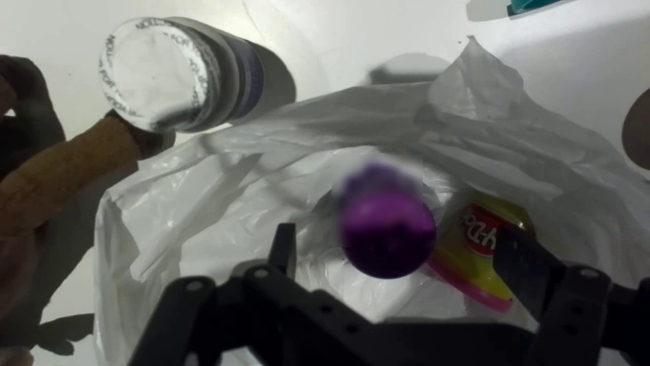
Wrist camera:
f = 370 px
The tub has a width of 4.3 centimeters.
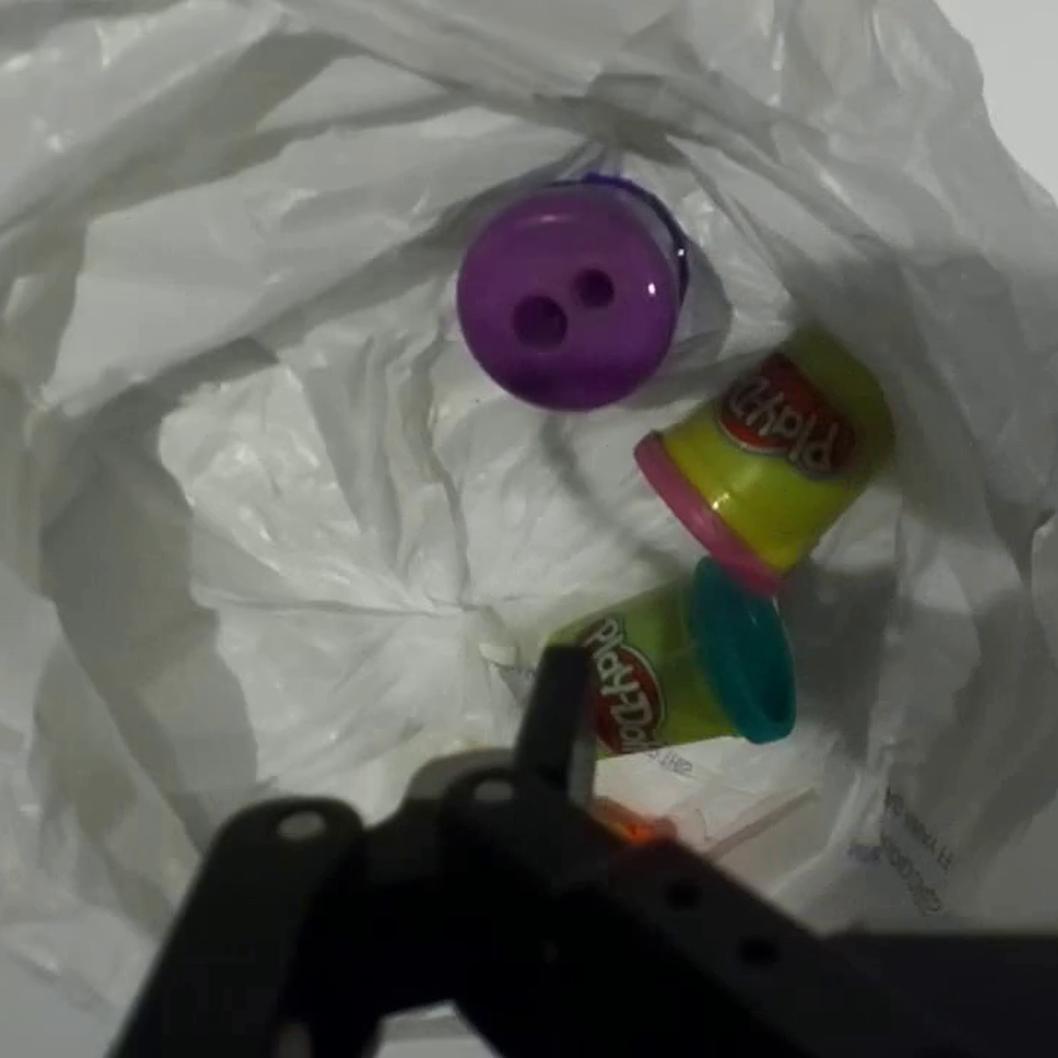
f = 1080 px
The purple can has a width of 4.8 centimeters.
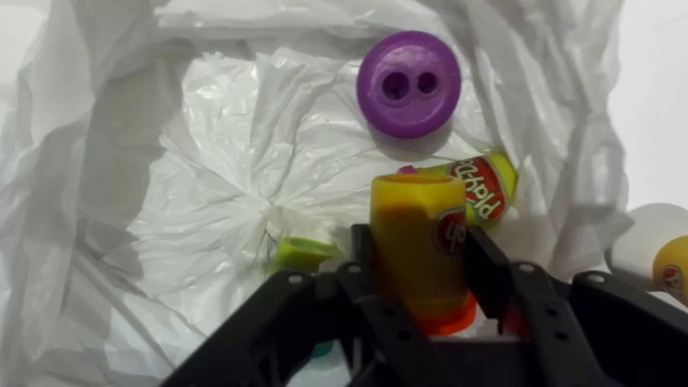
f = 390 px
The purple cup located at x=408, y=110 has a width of 4.4 centimeters.
